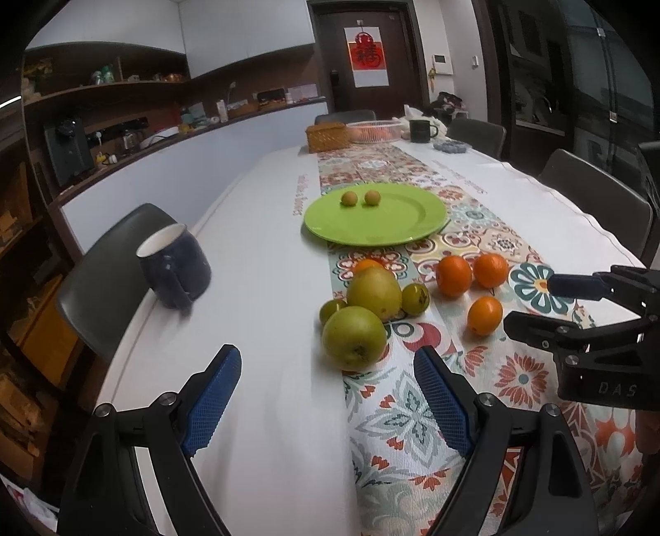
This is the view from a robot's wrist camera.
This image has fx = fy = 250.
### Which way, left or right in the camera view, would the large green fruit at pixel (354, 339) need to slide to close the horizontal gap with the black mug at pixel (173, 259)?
left

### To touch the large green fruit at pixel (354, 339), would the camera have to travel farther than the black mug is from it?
no

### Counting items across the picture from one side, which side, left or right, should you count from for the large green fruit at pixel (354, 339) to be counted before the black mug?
right

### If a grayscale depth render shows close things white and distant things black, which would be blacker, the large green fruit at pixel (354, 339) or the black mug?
the black mug

